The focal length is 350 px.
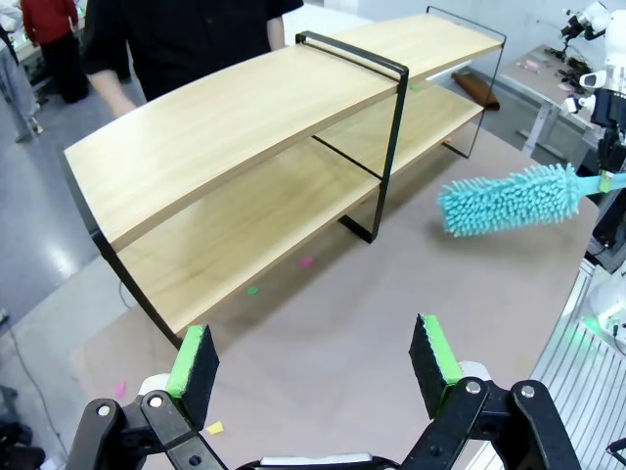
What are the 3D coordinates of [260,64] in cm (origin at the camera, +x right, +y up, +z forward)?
(-7.4, 25.0, 45.9)

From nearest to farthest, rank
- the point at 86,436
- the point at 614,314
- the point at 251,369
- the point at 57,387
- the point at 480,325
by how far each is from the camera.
the point at 86,436 → the point at 251,369 → the point at 480,325 → the point at 614,314 → the point at 57,387

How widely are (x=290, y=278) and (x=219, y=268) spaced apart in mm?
202

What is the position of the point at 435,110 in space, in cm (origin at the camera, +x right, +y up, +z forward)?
(27.3, 28.8, 72.1)

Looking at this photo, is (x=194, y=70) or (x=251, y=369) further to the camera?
(x=194, y=70)

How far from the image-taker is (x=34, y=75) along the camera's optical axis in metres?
2.62

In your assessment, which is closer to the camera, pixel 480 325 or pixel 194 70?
pixel 480 325

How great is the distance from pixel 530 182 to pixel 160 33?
83.8 cm

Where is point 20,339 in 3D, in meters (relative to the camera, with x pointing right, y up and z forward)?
(-1.469, -0.497, 1.291)

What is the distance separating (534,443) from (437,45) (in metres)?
0.63

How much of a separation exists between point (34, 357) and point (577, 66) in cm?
367.2

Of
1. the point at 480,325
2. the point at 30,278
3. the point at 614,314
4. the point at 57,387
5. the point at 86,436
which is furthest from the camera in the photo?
the point at 30,278

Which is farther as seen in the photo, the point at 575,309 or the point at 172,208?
the point at 575,309

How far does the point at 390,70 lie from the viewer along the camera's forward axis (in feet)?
1.41

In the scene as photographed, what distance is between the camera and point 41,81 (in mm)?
2707

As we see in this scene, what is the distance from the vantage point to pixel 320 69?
1.460 ft

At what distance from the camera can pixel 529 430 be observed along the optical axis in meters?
0.07

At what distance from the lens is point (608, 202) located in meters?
1.42

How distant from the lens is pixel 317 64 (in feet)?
1.49

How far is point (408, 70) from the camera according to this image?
41.4cm

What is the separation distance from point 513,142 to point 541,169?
214.0 centimetres

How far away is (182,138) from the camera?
34.9 centimetres

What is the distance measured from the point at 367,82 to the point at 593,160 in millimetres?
2572
